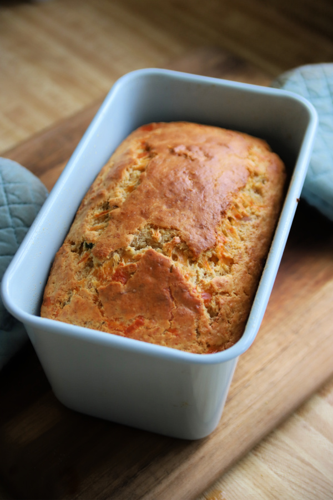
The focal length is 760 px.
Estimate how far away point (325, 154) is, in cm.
52.7
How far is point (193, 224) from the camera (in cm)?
43.5
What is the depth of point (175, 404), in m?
0.42
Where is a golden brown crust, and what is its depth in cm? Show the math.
Position in the image: (171, 239)
Endpoints: (91, 327), (259, 140)
Size in pixels = sqrt((259 - 91)**2 + (327 - 140)**2) = 251 px
Real size ~ 14.5 cm
Distance = focal length * real size / size in pixels = 760 * 14.5 / 251 = 43.9 cm
